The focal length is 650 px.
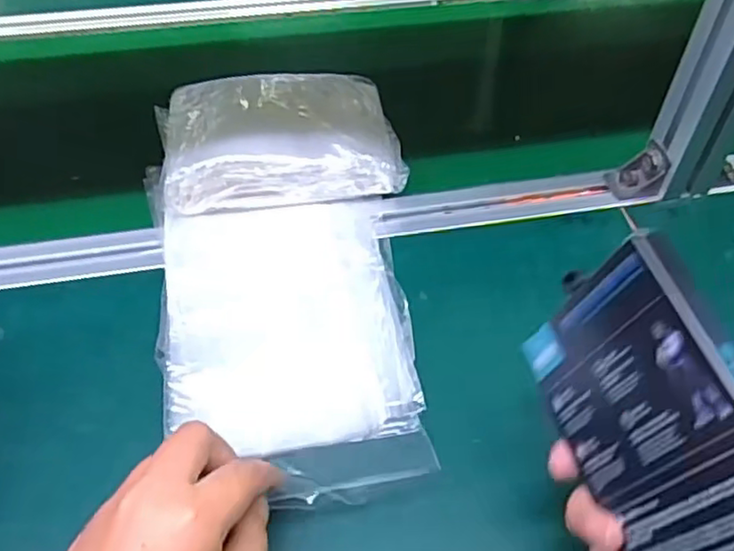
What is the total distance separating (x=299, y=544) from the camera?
0.322 metres

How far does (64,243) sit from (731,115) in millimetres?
466

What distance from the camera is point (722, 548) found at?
0.240m

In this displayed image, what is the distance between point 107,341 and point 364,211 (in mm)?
198

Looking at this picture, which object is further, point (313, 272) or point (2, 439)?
point (313, 272)

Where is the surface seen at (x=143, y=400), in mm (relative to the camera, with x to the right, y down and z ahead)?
(-136, 76, 397)

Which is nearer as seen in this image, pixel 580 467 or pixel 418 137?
pixel 580 467

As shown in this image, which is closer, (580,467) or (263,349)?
(580,467)

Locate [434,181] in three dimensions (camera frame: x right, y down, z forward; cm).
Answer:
(8.1, -11.2, 78.1)

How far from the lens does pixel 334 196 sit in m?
0.492

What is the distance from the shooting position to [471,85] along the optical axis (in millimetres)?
849

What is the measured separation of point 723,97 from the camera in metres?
0.437

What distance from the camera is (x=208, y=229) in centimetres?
46.4

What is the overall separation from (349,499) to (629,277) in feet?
0.561

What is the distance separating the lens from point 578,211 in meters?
0.499

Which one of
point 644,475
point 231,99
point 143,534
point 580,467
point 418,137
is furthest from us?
point 418,137

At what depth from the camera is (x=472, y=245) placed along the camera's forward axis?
1.552ft

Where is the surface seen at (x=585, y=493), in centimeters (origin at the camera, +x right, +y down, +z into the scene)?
(10.1, 10.1, 30.1)

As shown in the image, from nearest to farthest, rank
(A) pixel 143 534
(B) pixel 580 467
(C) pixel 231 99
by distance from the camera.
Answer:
(A) pixel 143 534 → (B) pixel 580 467 → (C) pixel 231 99

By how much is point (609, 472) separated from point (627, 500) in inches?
0.56

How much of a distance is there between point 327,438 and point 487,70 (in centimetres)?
61.2

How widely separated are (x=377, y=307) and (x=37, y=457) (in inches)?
8.45

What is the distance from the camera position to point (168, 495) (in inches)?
9.94
